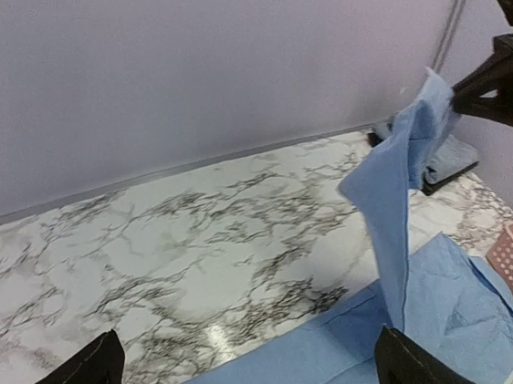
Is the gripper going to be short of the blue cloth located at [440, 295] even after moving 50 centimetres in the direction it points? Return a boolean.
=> false
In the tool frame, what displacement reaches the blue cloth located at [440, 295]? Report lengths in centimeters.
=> right 29.2, down 21.6, forward 22.5
